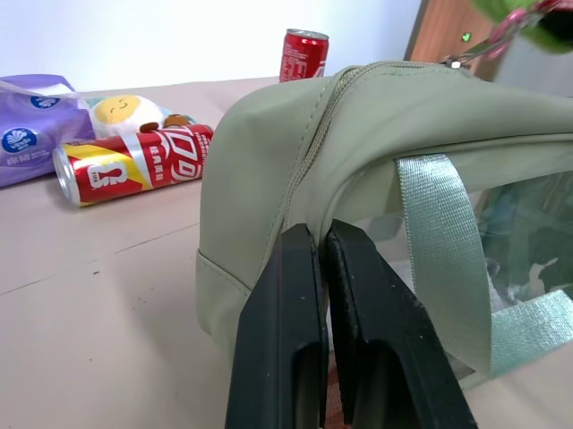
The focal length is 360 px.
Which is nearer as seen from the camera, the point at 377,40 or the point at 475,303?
the point at 475,303

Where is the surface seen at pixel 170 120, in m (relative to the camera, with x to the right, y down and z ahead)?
(-0.126, -0.102, 0.376)

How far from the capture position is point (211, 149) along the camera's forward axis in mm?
146

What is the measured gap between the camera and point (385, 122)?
0.11 meters

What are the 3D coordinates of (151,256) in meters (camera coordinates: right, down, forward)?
(-0.106, 0.033, 0.274)

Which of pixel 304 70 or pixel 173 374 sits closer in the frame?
pixel 173 374

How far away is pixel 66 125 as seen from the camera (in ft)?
1.03

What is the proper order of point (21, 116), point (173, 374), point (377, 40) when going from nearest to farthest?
point (173, 374), point (21, 116), point (377, 40)

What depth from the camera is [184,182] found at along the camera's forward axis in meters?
0.37

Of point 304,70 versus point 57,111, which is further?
point 304,70

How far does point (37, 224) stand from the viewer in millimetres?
283

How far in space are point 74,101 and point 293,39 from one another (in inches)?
9.98

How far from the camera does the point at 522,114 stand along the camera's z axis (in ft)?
0.38

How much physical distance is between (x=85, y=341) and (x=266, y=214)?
0.505 ft

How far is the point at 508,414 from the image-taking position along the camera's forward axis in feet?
0.67

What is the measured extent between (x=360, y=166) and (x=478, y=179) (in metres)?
0.05

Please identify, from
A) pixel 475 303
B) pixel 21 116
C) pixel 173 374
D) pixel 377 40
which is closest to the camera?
pixel 475 303

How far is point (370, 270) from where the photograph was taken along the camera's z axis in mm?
73

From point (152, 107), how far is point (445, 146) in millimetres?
342

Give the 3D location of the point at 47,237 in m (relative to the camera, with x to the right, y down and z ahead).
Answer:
(-0.190, 0.018, 0.273)

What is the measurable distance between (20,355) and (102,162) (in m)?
0.16

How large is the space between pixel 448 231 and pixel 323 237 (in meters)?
0.04

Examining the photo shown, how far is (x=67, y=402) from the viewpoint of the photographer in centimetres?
17.6
